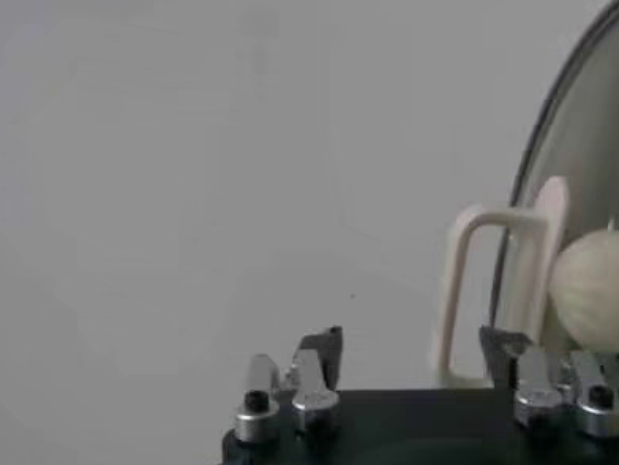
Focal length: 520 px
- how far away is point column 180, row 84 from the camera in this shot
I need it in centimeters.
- 54.7 centimeters
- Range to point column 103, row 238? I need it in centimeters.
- 57.3 centimeters
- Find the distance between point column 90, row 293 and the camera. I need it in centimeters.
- 58.1 centimeters
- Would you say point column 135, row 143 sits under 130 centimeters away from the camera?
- yes
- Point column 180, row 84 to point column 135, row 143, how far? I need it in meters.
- 0.076 meters
